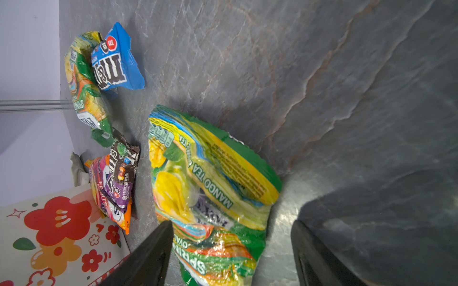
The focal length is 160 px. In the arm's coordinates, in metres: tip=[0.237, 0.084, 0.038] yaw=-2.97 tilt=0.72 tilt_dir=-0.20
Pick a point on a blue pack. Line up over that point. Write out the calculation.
Blue pack: pixel (116, 72)
Going straight down, the gripper lands at: (230, 228)
Error right in the image ≈ -0.165 m
Error up in the image ≈ 0.097 m
Image right, in the arm's axes = (cos(yaw), sin(yaw)) = (cos(-2.97), sin(-2.97)) = (-0.985, -0.171)
Image up, in the arm's axes = (-sin(yaw), cos(yaw)) = (0.171, -0.985)
Move = error right × image right + error up × image up = -0.165 × (-0.985, -0.171) + 0.097 × (0.171, -0.985) = (0.179, -0.067) m
New position = tip + move = (0.237, 0.084) + (0.179, -0.067) = (0.416, 0.017) m
Distance to move = √(0.179² + (-0.067)²) = 0.191 m
Lined up already (within 0.02 m)? 0.191 ≥ 0.02, so no
